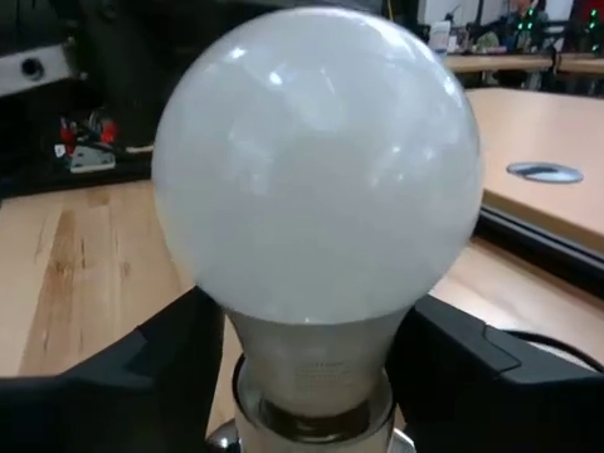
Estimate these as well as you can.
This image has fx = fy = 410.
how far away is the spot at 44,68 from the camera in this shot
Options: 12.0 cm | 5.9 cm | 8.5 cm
12.0 cm
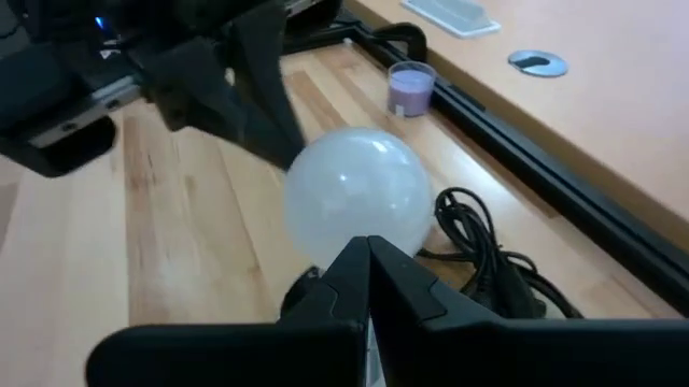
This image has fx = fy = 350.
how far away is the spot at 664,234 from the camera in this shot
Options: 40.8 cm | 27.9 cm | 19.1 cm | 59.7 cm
27.9 cm
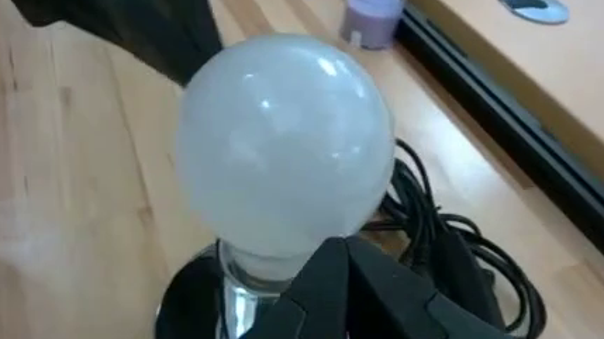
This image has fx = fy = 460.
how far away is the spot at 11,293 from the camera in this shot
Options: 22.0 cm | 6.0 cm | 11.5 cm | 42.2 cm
22.0 cm
